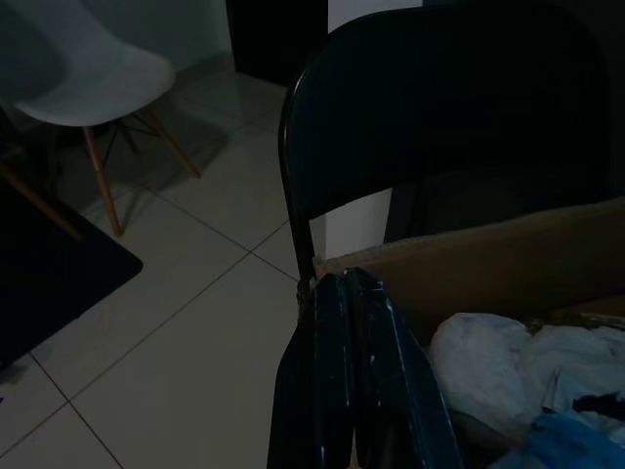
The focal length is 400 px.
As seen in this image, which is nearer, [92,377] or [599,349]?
[599,349]

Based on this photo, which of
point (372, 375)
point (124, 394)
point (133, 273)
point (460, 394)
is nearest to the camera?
point (372, 375)

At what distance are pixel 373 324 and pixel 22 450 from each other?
40.01 inches

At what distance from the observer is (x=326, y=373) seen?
0.228 ft

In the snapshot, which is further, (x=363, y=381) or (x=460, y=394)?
(x=460, y=394)

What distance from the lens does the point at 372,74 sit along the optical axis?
0.419m

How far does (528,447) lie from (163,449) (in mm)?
731

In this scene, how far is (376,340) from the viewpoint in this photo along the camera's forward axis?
0.072m

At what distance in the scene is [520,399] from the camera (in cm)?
32.6

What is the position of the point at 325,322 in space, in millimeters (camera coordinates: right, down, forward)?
(2, 18, 79)

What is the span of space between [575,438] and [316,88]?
0.367m

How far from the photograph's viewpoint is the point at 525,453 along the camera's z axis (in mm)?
284

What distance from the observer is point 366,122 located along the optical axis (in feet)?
1.401

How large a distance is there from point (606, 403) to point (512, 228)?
0.162m

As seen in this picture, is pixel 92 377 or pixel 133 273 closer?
pixel 92 377

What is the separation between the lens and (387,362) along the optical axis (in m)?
0.069

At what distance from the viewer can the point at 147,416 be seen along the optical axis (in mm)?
834

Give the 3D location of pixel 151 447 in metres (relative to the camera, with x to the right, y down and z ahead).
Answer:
(-0.330, 0.427, 0.792)

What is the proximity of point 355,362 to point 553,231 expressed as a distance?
39.7 cm

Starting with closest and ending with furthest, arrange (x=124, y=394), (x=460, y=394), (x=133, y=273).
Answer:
(x=460, y=394)
(x=124, y=394)
(x=133, y=273)

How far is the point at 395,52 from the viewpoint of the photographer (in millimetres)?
422

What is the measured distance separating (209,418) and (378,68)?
2.456ft

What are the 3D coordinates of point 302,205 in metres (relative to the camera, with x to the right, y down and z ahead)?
(-0.016, -0.029, 0.424)
